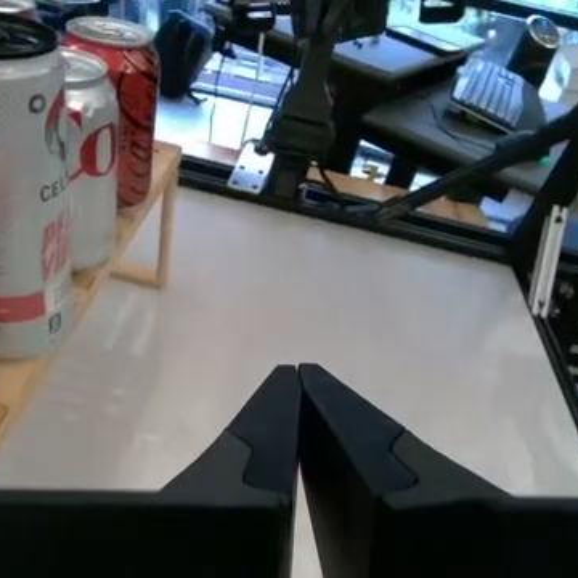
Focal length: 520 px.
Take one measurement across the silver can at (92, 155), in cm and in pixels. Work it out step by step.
Actual size: about 12.2 cm
Opposite edges: (88, 55), (98, 264)
Apparent size = sqrt((98 - 88)^2 + (264 - 55)^2) = 209 px
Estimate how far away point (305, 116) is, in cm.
68.9
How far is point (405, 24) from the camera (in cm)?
119.8
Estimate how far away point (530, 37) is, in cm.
169.9
